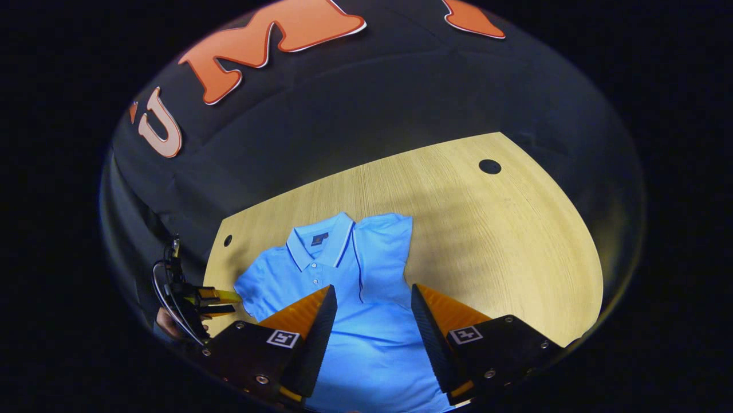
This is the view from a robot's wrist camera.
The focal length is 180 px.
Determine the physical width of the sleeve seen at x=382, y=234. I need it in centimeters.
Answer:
8.0 centimeters.
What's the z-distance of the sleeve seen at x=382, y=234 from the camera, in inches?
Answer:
12.4 inches.
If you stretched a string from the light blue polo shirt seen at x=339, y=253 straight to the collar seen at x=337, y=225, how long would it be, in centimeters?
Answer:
6.4 centimeters.
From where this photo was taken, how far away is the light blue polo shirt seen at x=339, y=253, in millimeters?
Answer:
324 millimeters.
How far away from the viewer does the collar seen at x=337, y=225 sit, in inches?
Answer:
14.1 inches.
